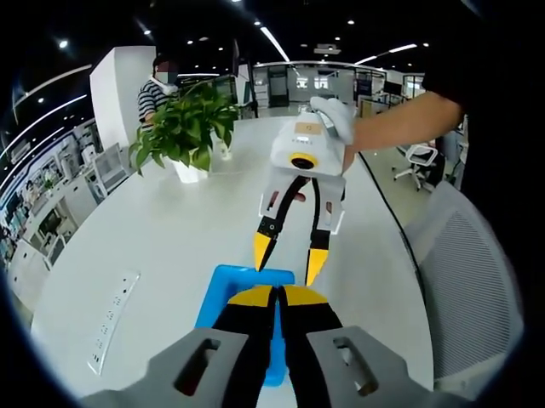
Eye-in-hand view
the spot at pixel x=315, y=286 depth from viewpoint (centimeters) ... 27.2
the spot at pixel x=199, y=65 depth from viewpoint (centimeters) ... 374.9
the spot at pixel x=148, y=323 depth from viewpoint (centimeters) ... 20.6
